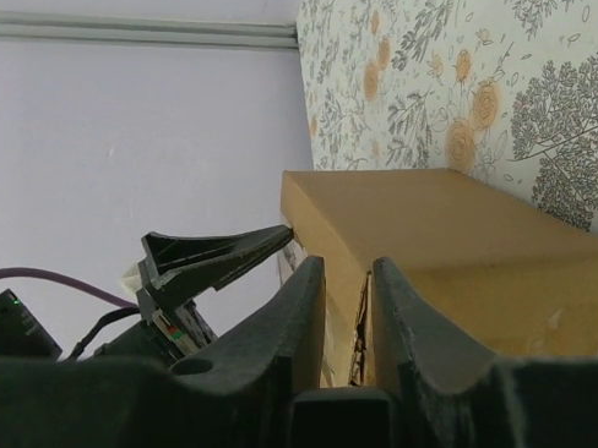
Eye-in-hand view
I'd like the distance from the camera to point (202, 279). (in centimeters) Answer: It's about 31.0 centimeters away.
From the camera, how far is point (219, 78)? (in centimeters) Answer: Estimated at 85.5 centimeters.
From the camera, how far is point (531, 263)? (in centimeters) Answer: Roughly 20.4 centimeters.
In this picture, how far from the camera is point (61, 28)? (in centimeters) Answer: Point (61, 28) sits about 80.0 centimeters away.
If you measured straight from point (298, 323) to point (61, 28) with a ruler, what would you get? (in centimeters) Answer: 84.2 centimeters
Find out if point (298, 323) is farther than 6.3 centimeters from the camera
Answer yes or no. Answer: yes
